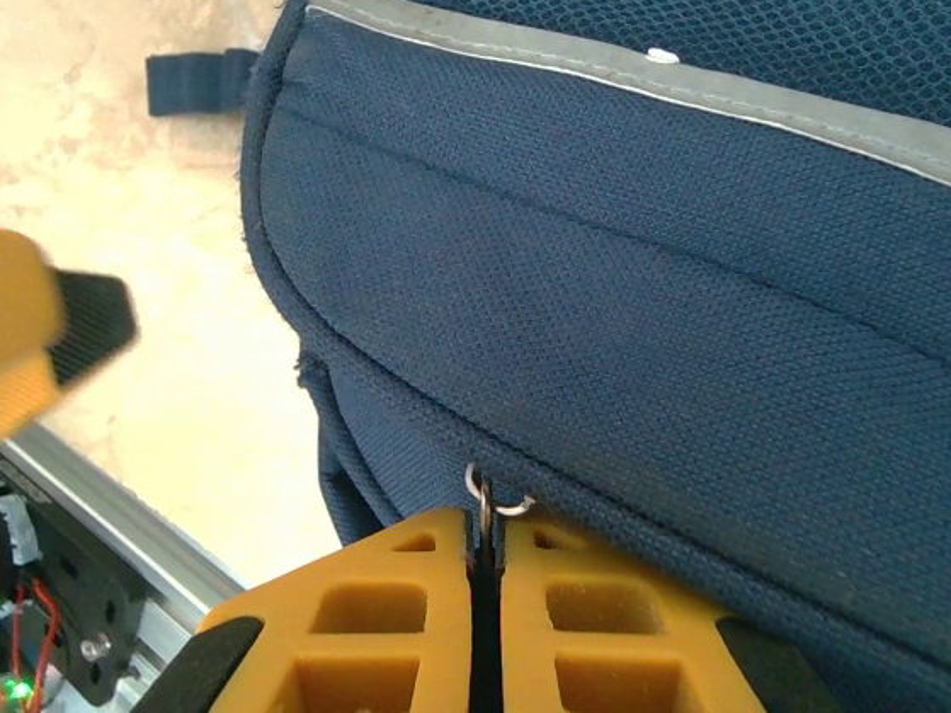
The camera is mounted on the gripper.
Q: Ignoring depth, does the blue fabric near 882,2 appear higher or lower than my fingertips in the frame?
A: higher
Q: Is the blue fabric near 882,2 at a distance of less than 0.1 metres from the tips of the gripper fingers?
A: yep
